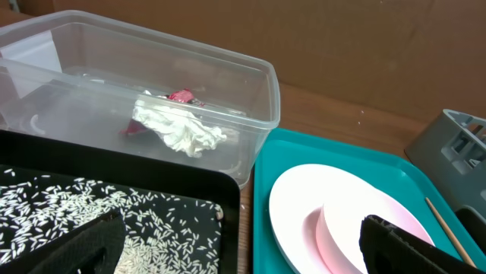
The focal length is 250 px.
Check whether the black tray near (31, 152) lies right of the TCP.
No.
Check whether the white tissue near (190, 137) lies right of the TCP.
No.
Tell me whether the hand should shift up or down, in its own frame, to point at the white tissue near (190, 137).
Down.
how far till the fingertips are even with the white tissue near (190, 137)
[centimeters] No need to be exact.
17 cm.
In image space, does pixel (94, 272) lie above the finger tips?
No.
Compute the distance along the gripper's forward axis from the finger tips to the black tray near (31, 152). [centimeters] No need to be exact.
14 cm.
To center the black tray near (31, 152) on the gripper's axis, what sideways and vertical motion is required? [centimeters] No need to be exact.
22 cm to the left, 5 cm down.
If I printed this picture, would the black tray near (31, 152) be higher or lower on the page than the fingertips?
Higher.
